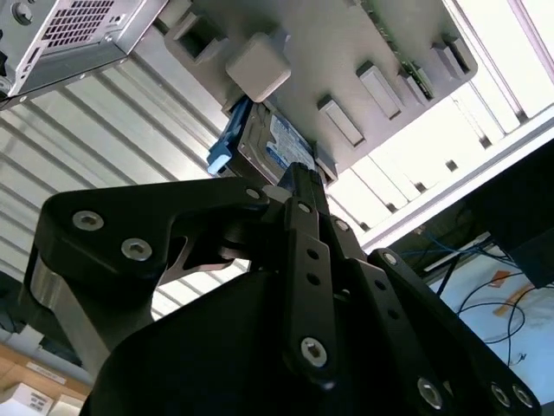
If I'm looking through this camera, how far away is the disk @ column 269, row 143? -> 25.5 cm
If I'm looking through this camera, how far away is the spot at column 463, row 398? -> 7.9 cm
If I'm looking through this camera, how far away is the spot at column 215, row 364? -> 6.3 cm
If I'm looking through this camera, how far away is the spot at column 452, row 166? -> 37.7 cm
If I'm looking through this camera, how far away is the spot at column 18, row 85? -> 18.2 cm
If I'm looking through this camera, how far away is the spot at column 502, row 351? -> 154.6 cm
